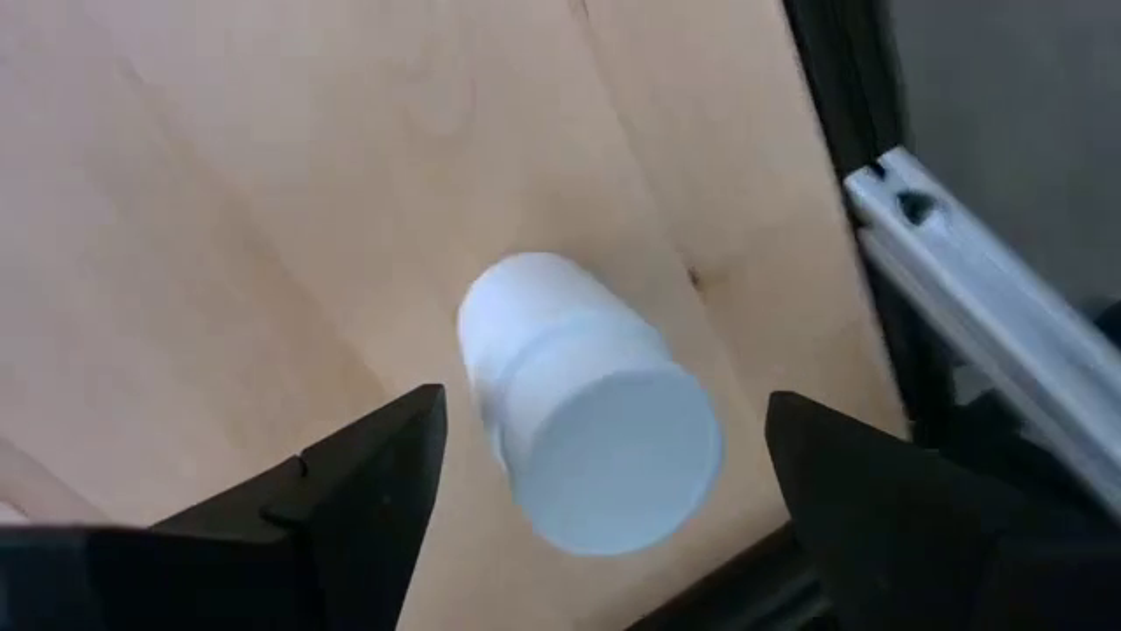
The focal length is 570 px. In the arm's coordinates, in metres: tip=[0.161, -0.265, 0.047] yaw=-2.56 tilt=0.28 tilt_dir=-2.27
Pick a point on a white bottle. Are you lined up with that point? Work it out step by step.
White bottle: pixel (587, 421)
Spot straight below the gripper: (617, 420)
Gap right in the image ≈ -0.009 m
Gap up in the image ≈ 0.005 m
Image right, in the arm's axes = (cos(yaw), sin(yaw)) = (cos(-2.56), sin(-2.56)) = (-0.836, -0.549)
Image up, in the arm's axes = (-sin(yaw), cos(yaw)) = (0.549, -0.836)
Move = gap right × image right + gap up × image up = -0.009 × (-0.836, -0.549) + 0.005 × (0.549, -0.836) = (0.010, 0.001) m
Target = tip + move = (0.161, -0.265) + (0.010, 0.001) = (0.171, -0.264) m
Length of the move = √(0.010² + 0.001²) = 0.010 m
Lined up (within 0.02 m)? 0.010 < 0.02, so yes
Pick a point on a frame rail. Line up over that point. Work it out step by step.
Frame rail: pixel (981, 279)
Spot straight below the gripper: (617, 420)
Gap right in the image ≈ 0.132 m
Gap up in the image ≈ 0.013 m
Image right, in the arm's axes = (cos(yaw), sin(yaw)) = (cos(-2.56), sin(-2.56)) = (-0.836, -0.549)
Image up, in the arm's axes = (-sin(yaw), cos(yaw)) = (0.549, -0.836)
Move = gap right × image right + gap up × image up = 0.132 × (-0.836, -0.549) + 0.013 × (0.549, -0.836) = (-0.103, -0.083) m
Target = tip + move = (0.161, -0.265) + (-0.103, -0.083) = (0.058, -0.348) m
Length of the move = √((-0.103)² + (-0.083)²) = 0.132 m
Lined up before moving (within 0.02 m)? 0.132 ≥ 0.02, so no
